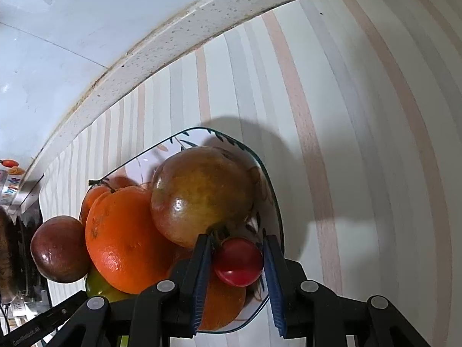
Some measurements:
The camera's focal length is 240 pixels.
Operator: Hooking the orange seen at <124, 239> and towing it leftward across the picture would take it which way, away from the centre or toward the centre? Format: JSON
Robot: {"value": "away from the centre"}
Operator: If the orange seen at <124, 239> is the target, which direction of camera turn would correct the aim, right or left? Format: JSON
Robot: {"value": "left"}
